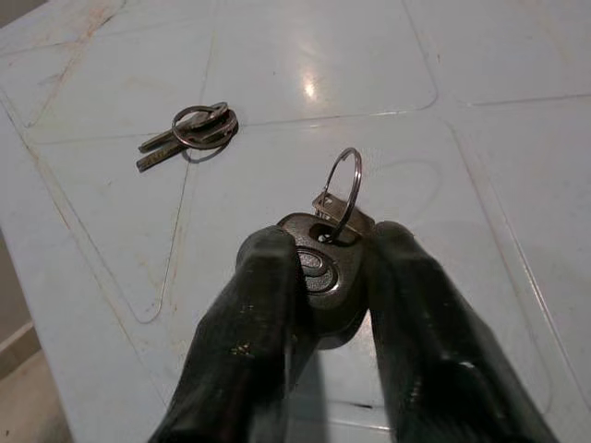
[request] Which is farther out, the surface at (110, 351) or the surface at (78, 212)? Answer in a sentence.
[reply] In this photo, of the surface at (110, 351) and the surface at (78, 212), the more distant one is the surface at (78, 212).
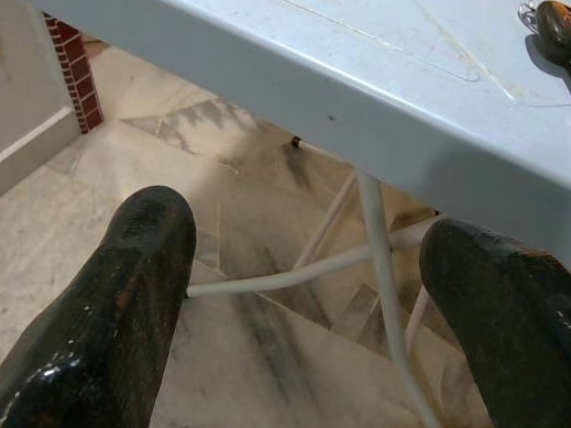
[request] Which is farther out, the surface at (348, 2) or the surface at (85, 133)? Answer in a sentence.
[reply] In this photo, of the surface at (348, 2) and the surface at (85, 133), the more distant one is the surface at (85, 133).
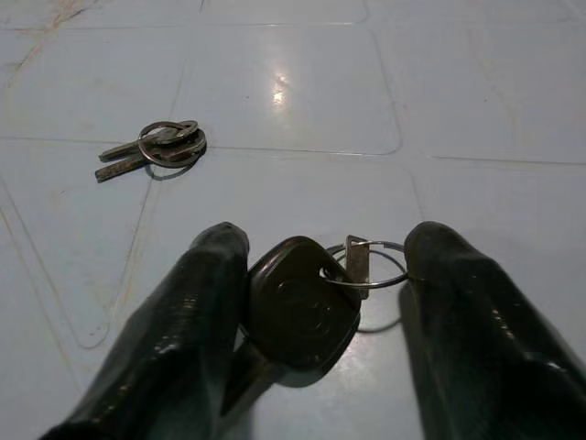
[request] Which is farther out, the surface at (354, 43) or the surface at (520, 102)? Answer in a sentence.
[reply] In this photo, of the surface at (354, 43) and the surface at (520, 102), the more distant one is the surface at (354, 43).
